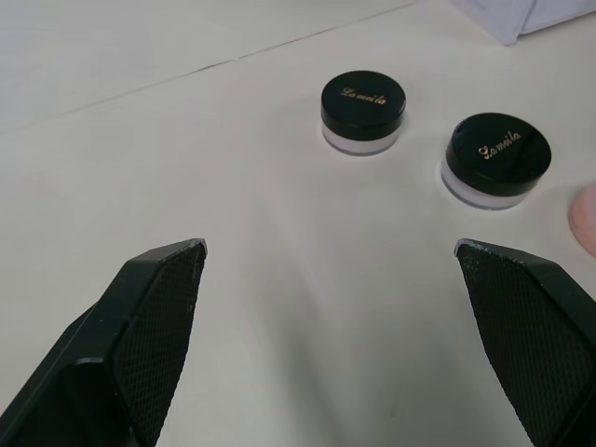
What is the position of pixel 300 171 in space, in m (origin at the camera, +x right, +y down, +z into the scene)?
(0.002, -0.032, 0.241)

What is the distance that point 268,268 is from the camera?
0.665 feet

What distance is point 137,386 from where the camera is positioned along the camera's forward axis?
2.43 inches

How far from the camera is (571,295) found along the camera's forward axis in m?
0.066

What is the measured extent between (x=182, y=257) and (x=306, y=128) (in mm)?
196

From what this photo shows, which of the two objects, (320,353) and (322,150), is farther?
(322,150)

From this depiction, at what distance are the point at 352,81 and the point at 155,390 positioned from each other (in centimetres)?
21.8

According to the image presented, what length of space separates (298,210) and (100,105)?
19.8 centimetres

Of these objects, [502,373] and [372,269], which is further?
[372,269]

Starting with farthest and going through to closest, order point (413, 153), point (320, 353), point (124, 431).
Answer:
point (413, 153), point (320, 353), point (124, 431)

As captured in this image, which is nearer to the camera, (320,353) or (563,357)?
(563,357)

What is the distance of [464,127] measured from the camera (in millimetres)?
213

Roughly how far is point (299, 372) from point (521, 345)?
0.118 meters

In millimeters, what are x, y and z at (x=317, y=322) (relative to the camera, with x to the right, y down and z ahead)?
(10, 51, 185)

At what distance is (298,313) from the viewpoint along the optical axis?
0.188 m

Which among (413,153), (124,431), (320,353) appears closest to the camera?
(124,431)

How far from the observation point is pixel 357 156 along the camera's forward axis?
24.2 cm

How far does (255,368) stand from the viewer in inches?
6.84

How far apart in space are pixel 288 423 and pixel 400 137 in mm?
188

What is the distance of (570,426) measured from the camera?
6.0 cm

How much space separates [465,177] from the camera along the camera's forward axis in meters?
0.202

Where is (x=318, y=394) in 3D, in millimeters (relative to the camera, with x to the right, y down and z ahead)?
(10, 79, 166)
